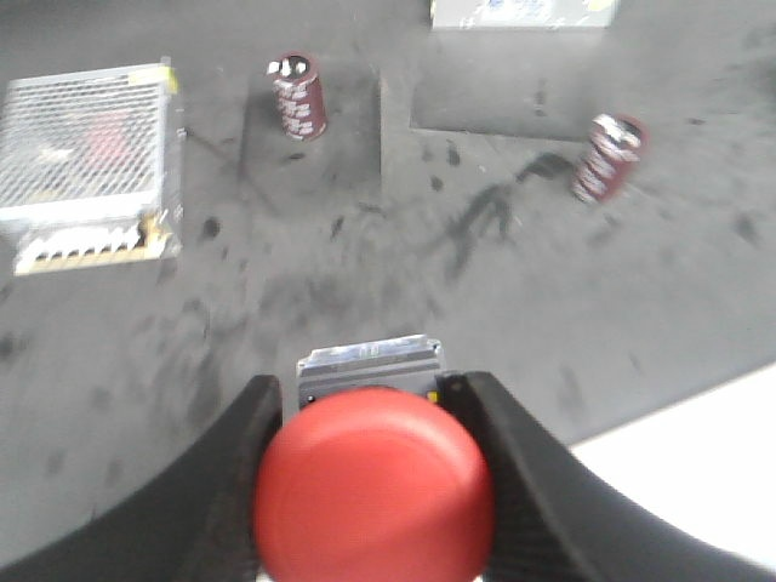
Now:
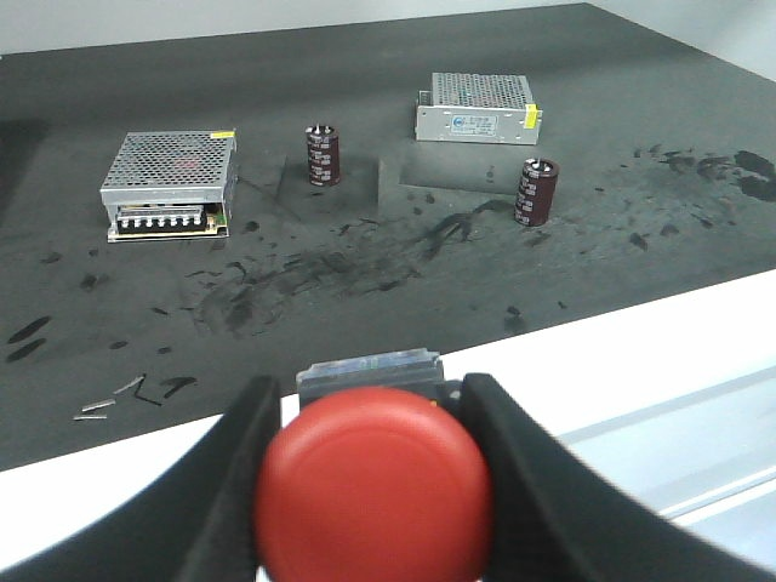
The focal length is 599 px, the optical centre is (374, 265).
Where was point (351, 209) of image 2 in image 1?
[344, 183]
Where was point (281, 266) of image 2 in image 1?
[256, 303]
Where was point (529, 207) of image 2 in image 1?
[600, 190]
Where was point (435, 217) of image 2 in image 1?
[462, 195]
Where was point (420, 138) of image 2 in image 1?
[438, 25]
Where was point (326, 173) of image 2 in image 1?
[306, 126]
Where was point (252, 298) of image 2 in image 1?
[221, 367]
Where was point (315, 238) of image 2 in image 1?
[298, 246]
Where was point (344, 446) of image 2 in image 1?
moved
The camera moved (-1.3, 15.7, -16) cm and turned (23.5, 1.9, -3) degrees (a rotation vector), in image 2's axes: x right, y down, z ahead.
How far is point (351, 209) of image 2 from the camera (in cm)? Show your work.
Match in image 1: (344, 183)
Lens distortion: small
Corrected for the turn = (344, 183) rotated by (-23.5, -1.9, 3) degrees = (320, 431)
Shift in y = 431 − 209 = 222 px
Pixels from centre = 431 − 265 = 166 px
Depth = (focal length × move down − pixels from centre × move ahead) / shift = (599 × 15.7 − 166 × (-16)) / 222 = (9404.3 − (-2656)) / 222 = 12060.3 / 222 = 54.3 cm
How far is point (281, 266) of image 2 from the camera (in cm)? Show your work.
Match in image 1: (256, 303)
Lens distortion: small
Corrected for the turn = (256, 303) rotated by (-23.5, -1.9, 3) degrees = (210, 565)
Shift in y = 565 − 266 = 299 px
Pixels from centre = 565 − 265 = 300 px
Depth = (focal length × move down − pixels from centre × move ahead) / shift = (599 × 15.7 − 300 × (-16)) / 299 = (9404.3 − (-4800)) / 299 = 14204.3 / 299 = 47.5 cm
